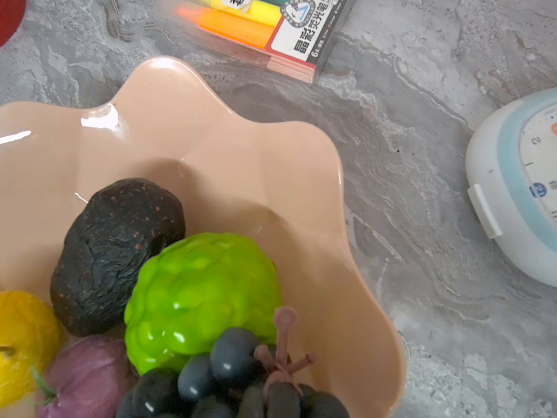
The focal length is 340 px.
Depth reading at the bumpy lime-green ball? It may not be in the frame, in which case answer "unknown". 0.138m.
How far back from the lens is the surface at (x=185, y=138)? 0.203m.
Tell me how far it is between the surface at (x=357, y=406) and the surface at (x=536, y=345). 0.123m.
Looking at this photo, is the surface at (x=33, y=138) farther from the camera than the dark avocado? Yes or no? It may not be in the frame, in which case answer "unknown". Yes.
Distance from camera: which is greater, the peach-pink fruit bowl at pixel (x=121, y=142) or the surface at (x=271, y=329)? It may not be in the frame, in which case answer "unknown". The peach-pink fruit bowl at pixel (x=121, y=142).
